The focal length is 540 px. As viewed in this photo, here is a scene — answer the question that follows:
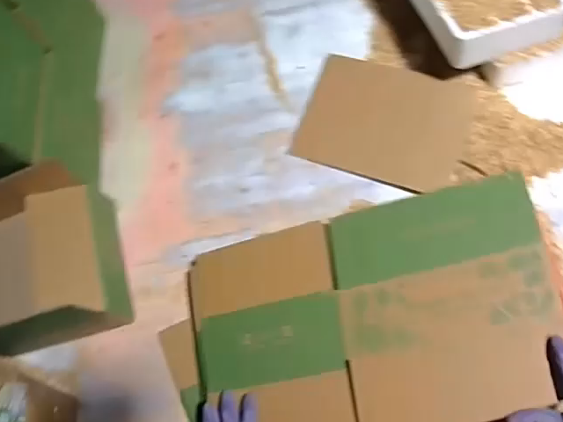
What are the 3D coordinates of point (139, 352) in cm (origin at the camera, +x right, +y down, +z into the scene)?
(-19.9, 19.3, 71.1)

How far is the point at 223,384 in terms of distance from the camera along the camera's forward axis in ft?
2.055

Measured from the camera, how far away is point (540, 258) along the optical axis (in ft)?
1.772

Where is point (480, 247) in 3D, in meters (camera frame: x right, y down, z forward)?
(0.221, 0.041, 0.573)

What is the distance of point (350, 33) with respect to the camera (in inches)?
32.22

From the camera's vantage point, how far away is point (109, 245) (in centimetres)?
71.6

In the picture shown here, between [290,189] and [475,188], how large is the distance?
0.890 feet

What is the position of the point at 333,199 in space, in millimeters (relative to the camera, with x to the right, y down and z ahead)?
(70, -16, 738)

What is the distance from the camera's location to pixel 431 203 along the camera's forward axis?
59.6 centimetres

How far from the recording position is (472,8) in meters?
0.644

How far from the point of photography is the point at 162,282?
76.1 cm

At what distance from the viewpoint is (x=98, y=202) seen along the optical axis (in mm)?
730

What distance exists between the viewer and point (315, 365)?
1.952 feet
